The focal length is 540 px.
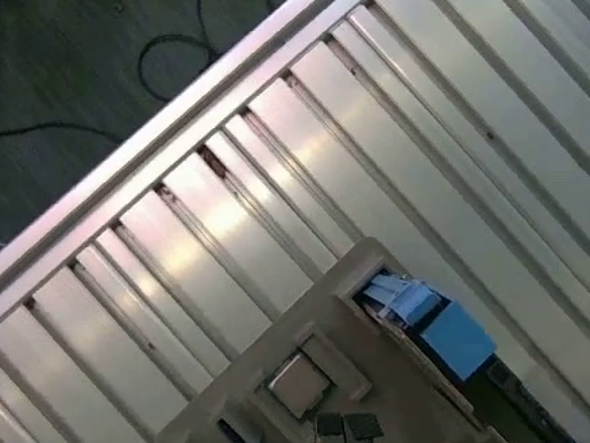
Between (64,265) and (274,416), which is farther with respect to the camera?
(64,265)

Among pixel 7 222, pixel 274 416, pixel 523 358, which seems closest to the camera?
pixel 274 416

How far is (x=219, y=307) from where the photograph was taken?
0.373m

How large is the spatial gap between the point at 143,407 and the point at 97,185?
0.157 metres

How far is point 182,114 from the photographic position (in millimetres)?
380

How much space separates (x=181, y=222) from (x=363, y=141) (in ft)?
0.462

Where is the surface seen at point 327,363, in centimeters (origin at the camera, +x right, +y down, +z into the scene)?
(2.2, 9.5, 35.6)

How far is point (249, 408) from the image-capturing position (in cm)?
35.8

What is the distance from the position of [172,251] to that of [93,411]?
122 millimetres

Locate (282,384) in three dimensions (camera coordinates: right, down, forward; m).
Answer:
(-0.008, 0.107, 0.352)

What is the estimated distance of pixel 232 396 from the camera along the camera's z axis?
1.180 ft

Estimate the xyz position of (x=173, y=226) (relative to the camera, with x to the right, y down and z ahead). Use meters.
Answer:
(-0.085, 0.003, 0.377)

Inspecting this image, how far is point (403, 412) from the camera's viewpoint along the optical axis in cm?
36.1

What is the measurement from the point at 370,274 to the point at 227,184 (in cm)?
12.4

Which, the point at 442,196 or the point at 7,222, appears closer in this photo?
the point at 442,196

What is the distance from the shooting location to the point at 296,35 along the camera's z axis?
385 millimetres

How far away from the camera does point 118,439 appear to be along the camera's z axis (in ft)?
1.206

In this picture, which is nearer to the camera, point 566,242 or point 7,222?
point 566,242

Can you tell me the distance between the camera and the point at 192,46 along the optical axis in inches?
48.60

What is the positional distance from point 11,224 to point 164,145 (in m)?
0.992

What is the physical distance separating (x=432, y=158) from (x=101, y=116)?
101.5cm

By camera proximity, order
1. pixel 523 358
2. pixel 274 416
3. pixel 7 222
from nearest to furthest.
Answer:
pixel 274 416 < pixel 523 358 < pixel 7 222

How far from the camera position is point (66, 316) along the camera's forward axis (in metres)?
0.373
